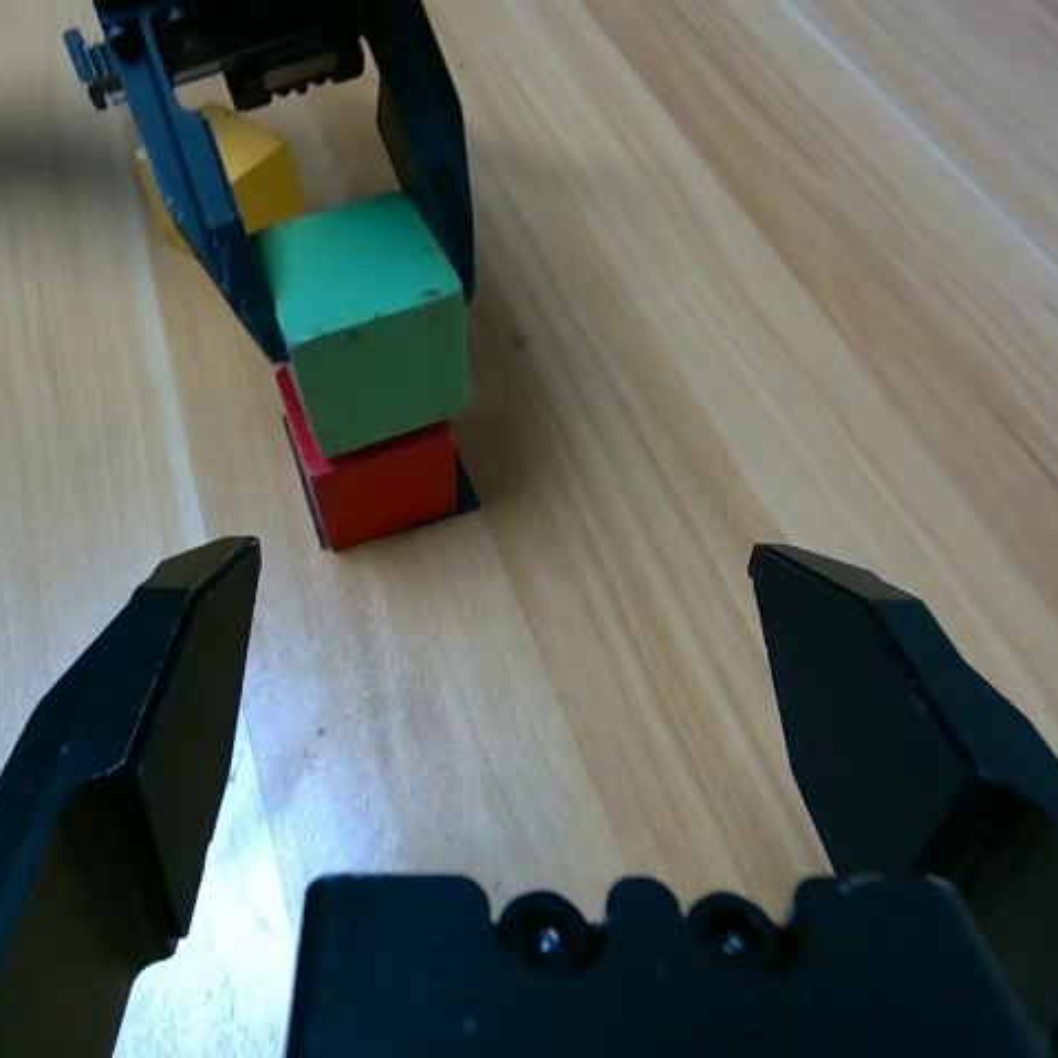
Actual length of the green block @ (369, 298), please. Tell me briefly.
My estimate is 6.0 cm.

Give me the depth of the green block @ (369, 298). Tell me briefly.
19.6 cm from the camera.

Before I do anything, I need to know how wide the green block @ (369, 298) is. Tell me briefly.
My estimate is 4.1 cm.

